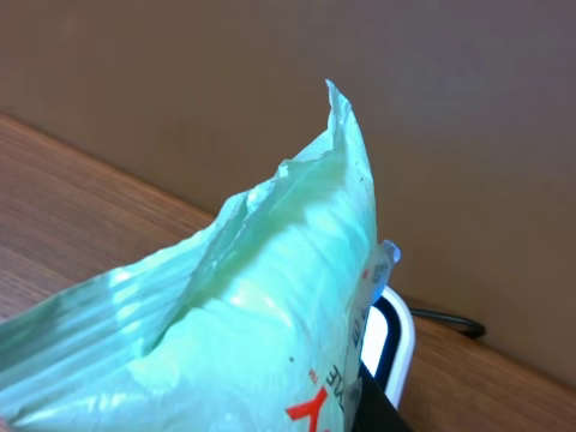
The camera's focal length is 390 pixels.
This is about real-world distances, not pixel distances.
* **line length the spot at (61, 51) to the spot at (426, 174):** 25.0 cm
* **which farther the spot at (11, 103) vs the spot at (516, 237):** The spot at (11, 103)
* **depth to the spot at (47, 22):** 25.1 cm
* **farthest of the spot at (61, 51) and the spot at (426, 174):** The spot at (61, 51)
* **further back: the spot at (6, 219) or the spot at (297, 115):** The spot at (6, 219)
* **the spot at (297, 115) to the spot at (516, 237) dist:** 14.1 cm
